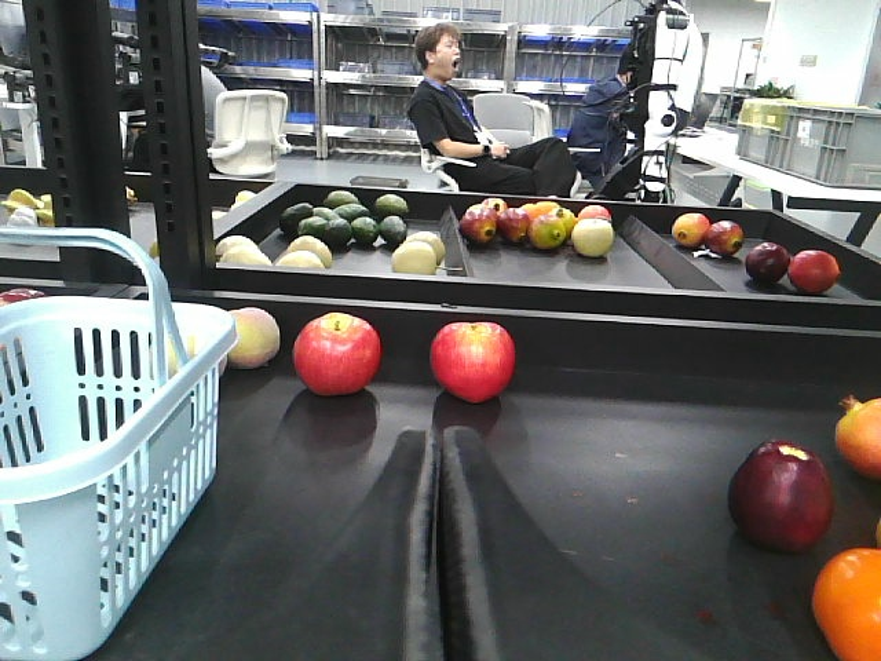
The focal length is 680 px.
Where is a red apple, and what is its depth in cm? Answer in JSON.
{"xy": [472, 351], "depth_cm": 74.8}
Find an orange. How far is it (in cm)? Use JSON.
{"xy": [845, 602], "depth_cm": 43.8}
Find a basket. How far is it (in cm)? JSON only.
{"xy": [108, 420], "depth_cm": 62.6}
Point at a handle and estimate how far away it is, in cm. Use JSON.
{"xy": [65, 237], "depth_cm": 43.7}
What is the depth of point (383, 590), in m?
0.069
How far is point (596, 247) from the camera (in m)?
1.382
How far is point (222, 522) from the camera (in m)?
0.559
